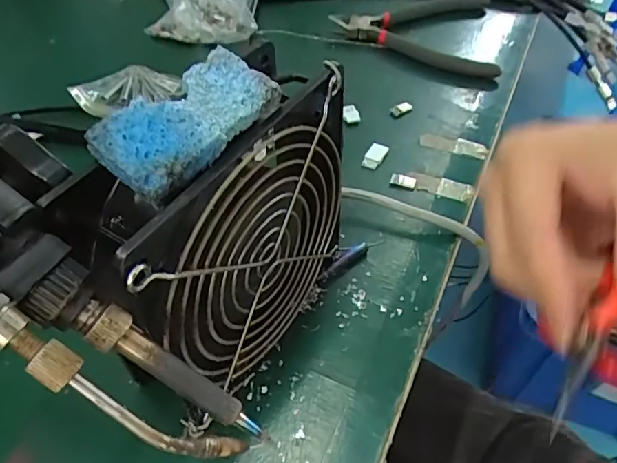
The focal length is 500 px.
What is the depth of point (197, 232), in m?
0.192
